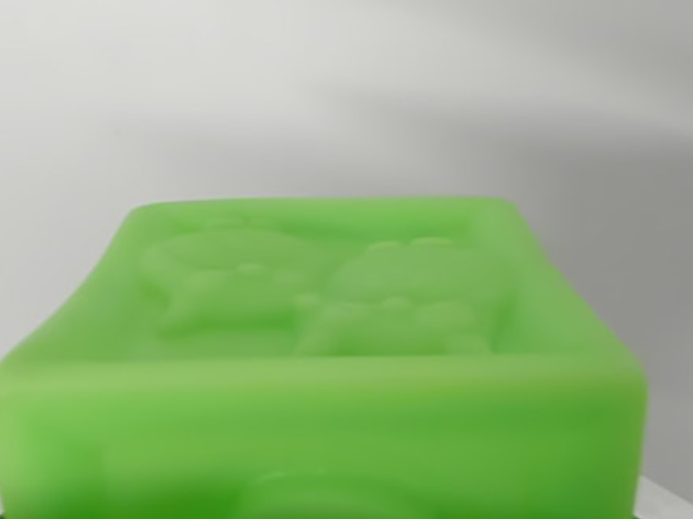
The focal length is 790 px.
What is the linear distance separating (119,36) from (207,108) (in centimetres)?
3.0

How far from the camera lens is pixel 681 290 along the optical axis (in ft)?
0.794

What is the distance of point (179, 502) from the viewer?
7.4 cm

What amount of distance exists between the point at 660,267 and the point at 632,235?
1.4cm

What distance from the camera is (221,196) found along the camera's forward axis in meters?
0.230

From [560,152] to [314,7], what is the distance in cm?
8.1

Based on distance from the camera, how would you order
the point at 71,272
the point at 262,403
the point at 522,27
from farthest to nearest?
the point at 71,272 > the point at 522,27 > the point at 262,403

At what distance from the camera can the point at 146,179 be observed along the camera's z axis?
0.229 meters

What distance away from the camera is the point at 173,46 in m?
0.217

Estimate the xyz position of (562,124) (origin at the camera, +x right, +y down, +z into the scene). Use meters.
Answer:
(0.061, -0.038, 0.225)

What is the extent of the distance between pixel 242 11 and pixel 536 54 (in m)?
0.082

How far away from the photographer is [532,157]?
8.97 inches

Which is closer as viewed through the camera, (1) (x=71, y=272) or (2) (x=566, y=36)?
(2) (x=566, y=36)

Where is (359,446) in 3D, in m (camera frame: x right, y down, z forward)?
(0.001, 0.017, 0.072)

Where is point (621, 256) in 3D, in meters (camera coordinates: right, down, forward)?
(0.082, -0.001, 0.238)

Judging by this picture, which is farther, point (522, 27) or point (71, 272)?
point (71, 272)

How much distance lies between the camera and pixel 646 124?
0.739 ft

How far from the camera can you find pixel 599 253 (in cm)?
23.8

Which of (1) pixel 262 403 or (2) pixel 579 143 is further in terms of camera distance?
(2) pixel 579 143

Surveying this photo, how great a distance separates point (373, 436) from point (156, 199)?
17.2cm

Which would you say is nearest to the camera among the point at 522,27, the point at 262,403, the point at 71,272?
the point at 262,403

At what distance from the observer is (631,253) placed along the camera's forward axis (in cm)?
23.8

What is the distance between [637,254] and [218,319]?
0.609 feet
